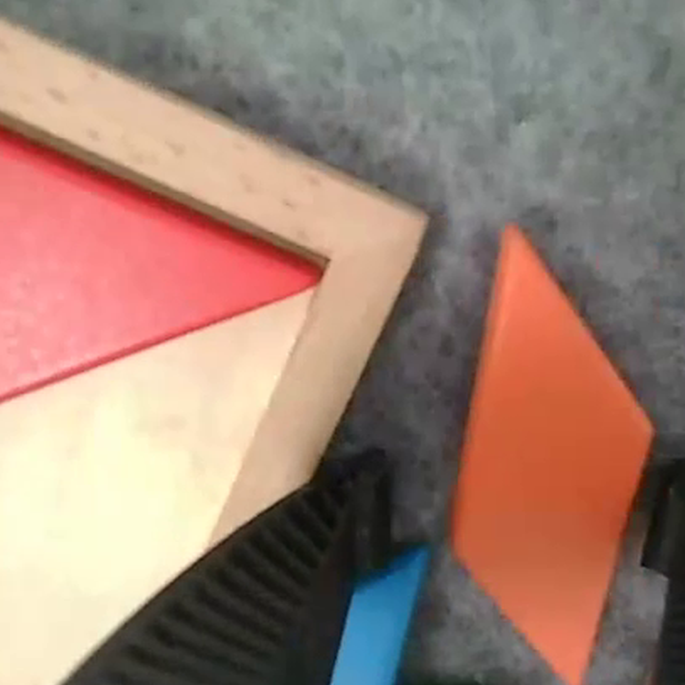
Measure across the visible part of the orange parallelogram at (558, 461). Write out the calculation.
True size: about 2.7 cm
Endpoints: (465, 443), (642, 478)
Apparent size = sqrt((642 - 465)^2 + (478 - 443)^2) = 180 px
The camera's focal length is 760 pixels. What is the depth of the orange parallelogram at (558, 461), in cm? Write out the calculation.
Depth = focal length * true size / apparent size = 760 * 2.7 / 180 = 11.4 cm
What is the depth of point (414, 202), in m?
0.105
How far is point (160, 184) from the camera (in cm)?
9.5
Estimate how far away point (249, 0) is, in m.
0.098
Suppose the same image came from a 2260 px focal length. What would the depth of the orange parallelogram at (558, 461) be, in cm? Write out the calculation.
Depth = focal length * true size / apparent size = 2260 * 2.7 / 180 = 33.9 cm
